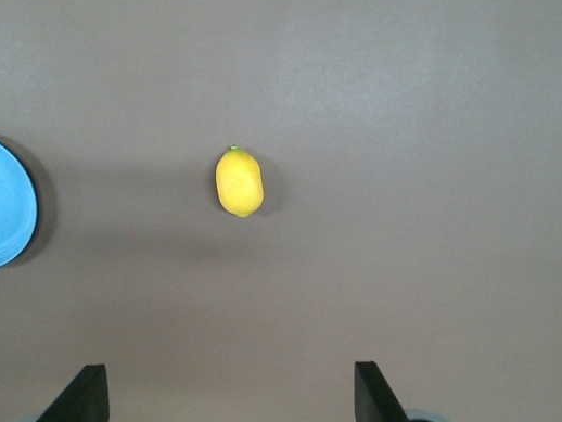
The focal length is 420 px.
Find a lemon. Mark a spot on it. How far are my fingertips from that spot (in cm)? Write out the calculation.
Where the fingertips would meet: pixel (231, 368), depth ≈ 16.4 cm
Lemon: pixel (239, 176), depth ≈ 53.0 cm
Forward = object depth - fingertip depth = 53.0 - 16.4 = 36.6 cm
Right of the fingertips ≈ -1.5 cm
Down from the fingertips ≈ -10.9 cm
Straight-line distance = √(forward² + right² + down²) = √(36.6² + (-1.5)² + (-10.9)²) = 38.2 cm
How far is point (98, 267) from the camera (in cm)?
62.2
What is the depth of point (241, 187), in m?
0.53
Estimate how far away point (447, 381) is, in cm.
64.6
